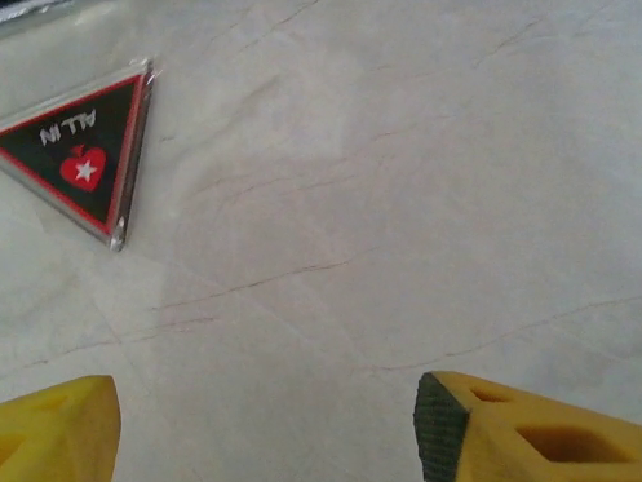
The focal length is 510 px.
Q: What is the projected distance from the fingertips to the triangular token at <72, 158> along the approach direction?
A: 89 mm or so.
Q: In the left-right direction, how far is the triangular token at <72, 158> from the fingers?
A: Roughly 63 mm left for the triangular token at <72, 158>.
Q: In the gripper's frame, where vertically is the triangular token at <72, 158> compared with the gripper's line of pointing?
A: Target offset 15 mm up.
